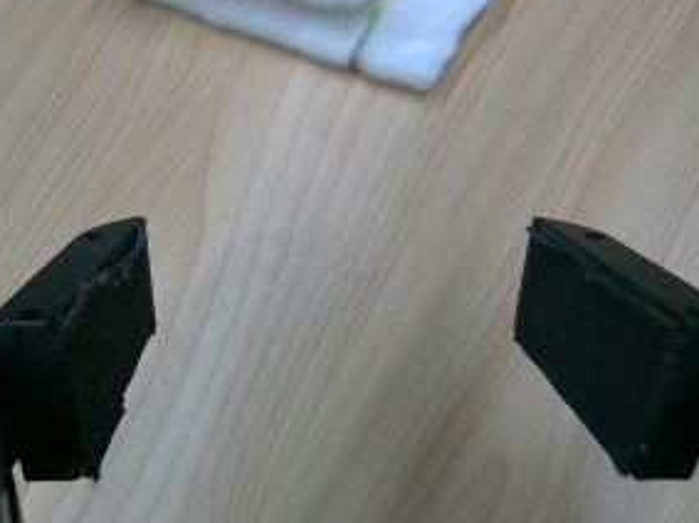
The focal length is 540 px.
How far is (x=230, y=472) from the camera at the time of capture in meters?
0.15

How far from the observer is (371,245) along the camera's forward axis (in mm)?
167

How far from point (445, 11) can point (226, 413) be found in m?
0.15

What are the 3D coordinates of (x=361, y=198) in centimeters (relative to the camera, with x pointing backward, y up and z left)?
(-17.3, 2.0, -0.3)

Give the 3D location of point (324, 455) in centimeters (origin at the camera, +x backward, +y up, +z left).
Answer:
(-14.9, -5.4, 0.7)

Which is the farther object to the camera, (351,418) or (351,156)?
(351,156)

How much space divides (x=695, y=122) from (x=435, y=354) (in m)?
0.10

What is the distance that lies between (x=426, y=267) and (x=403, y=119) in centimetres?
5.2

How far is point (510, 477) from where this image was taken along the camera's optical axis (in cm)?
14.0

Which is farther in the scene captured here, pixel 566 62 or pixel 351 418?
pixel 566 62

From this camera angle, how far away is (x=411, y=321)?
0.16 m

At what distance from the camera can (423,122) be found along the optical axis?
0.18 metres

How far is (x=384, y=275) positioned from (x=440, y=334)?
24 mm

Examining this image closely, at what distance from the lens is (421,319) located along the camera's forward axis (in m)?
0.16

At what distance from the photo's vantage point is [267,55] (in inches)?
7.81

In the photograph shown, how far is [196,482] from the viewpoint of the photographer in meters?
0.15

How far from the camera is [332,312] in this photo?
162mm

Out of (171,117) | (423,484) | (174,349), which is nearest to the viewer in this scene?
(423,484)

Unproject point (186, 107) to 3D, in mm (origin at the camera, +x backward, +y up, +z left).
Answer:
(-198, 58, 62)

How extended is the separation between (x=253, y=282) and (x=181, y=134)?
67 mm

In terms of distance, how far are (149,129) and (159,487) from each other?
0.415 ft

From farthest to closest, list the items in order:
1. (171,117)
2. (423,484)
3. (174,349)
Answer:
(171,117) > (174,349) > (423,484)

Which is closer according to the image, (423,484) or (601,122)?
(423,484)
